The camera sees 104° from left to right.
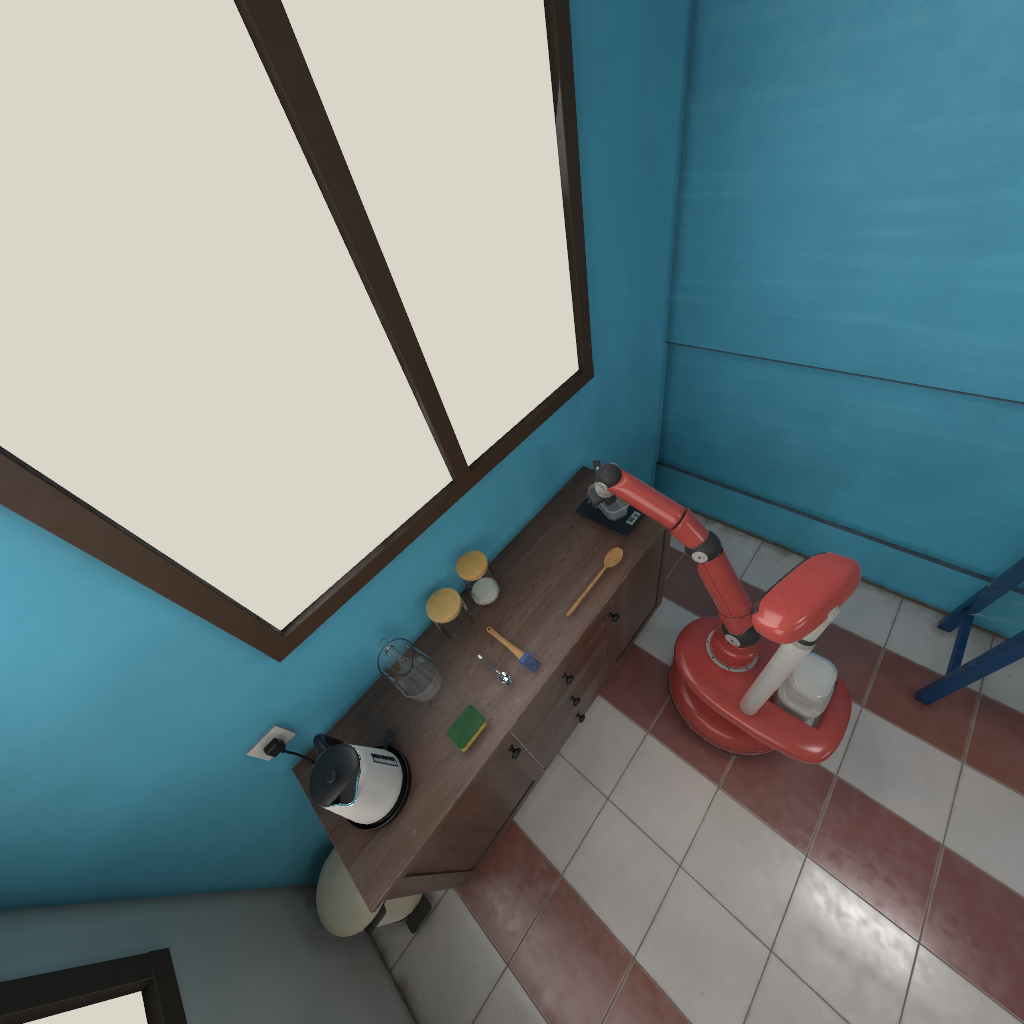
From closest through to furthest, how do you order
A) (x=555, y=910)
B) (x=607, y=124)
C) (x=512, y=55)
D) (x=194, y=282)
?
(x=194, y=282), (x=512, y=55), (x=607, y=124), (x=555, y=910)

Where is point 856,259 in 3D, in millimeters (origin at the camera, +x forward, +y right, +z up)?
(1177, 1023, 750)

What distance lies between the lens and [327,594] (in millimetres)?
940

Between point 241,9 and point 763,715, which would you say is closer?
point 241,9

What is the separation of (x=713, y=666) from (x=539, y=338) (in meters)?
1.27

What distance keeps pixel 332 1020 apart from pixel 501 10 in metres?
2.35

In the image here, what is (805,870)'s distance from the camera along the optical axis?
1324mm

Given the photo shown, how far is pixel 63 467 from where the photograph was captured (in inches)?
21.43

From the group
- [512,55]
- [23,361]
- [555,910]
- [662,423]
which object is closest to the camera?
[23,361]

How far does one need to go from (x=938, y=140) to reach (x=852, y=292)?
0.35 m

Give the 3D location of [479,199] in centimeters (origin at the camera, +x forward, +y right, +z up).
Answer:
(83.2, -6.8, 65.6)

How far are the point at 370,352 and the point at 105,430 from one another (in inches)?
16.75

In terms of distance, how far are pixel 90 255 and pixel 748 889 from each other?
2.21m

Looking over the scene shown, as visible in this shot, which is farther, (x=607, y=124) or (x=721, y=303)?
(x=721, y=303)

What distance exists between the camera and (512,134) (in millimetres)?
827

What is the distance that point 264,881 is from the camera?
4.024 feet

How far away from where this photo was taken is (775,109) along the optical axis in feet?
3.56

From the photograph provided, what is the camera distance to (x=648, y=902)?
4.438ft

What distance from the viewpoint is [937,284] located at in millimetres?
1102

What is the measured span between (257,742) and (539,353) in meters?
1.27

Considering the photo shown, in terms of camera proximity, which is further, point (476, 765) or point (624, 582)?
point (624, 582)

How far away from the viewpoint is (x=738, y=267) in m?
1.39

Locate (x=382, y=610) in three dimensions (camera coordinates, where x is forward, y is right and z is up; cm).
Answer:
(112.5, -36.8, -28.0)
